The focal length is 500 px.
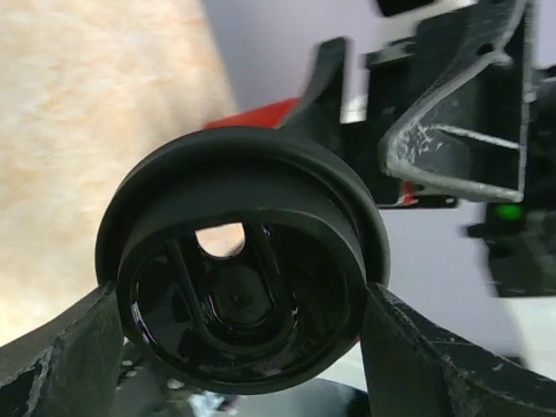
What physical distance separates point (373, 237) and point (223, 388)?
6.4 cm

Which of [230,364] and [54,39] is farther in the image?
[54,39]

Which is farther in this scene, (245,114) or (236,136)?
(245,114)

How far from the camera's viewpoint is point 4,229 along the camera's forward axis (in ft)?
1.47

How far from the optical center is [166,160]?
0.13m

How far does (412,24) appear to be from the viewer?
0.998ft

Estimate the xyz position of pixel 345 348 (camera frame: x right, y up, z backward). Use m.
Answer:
(0.019, -0.041, -0.144)

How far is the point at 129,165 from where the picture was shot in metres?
0.59

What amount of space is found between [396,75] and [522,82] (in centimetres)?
7.7

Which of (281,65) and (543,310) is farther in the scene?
(281,65)

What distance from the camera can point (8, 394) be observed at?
0.219 ft

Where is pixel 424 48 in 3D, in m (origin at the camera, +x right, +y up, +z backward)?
(0.076, 0.083, -0.268)

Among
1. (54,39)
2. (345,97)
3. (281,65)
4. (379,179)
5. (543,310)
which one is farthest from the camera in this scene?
(281,65)

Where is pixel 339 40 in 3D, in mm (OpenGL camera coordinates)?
(36, 101, -306)

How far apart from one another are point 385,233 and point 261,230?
0.04 meters

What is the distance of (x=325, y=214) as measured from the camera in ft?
0.42

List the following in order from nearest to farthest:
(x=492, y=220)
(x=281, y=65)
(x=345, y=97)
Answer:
(x=345, y=97) → (x=492, y=220) → (x=281, y=65)

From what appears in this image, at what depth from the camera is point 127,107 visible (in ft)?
1.95

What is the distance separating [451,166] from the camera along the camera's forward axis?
220 millimetres

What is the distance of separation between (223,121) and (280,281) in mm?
589

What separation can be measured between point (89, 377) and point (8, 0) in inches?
19.94

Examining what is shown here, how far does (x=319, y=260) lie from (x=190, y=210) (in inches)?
1.46

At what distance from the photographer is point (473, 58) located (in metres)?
0.22
